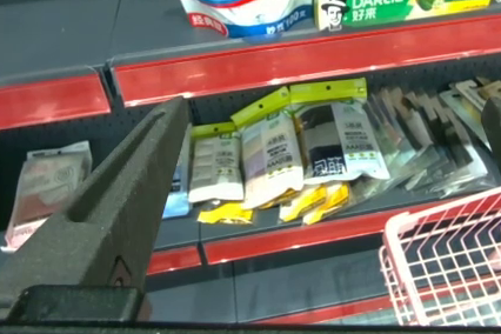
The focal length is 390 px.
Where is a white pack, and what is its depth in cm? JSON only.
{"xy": [216, 175], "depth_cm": 67.8}
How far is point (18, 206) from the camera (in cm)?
67.2
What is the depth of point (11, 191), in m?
0.742
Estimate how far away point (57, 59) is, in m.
0.361
